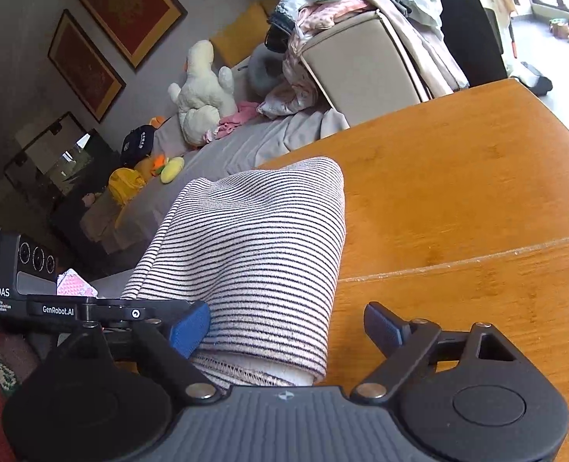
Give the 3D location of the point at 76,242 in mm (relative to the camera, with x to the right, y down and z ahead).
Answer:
(-1845, 89, 2077)

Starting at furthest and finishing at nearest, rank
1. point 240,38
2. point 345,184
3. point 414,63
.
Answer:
point 240,38
point 414,63
point 345,184

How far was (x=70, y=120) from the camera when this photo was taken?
2.31 m

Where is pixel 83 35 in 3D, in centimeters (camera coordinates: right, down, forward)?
(-170.6, -168.5, 157.0)

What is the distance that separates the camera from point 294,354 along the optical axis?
11.1 centimetres

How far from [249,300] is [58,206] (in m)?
2.81

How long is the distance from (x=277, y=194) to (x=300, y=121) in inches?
28.90

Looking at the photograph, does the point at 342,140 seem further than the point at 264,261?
Yes

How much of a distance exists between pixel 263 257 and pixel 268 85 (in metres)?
1.30

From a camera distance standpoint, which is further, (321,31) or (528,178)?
(321,31)

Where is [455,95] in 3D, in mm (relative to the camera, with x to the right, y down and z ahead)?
(216, -173, 289)

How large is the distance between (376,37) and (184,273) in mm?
665

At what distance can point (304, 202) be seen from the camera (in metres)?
0.16

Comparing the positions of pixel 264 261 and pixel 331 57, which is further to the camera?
pixel 331 57

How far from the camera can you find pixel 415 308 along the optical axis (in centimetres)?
15.1

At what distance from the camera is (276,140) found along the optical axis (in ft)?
2.87

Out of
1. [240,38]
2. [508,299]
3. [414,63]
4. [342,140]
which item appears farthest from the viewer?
[240,38]

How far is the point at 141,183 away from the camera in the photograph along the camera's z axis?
188.9 centimetres

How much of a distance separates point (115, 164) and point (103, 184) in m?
0.26

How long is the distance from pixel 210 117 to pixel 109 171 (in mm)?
1571

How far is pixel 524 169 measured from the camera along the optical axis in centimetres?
16.0

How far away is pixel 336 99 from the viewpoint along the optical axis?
2.297ft

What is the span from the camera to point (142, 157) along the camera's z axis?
191.2cm
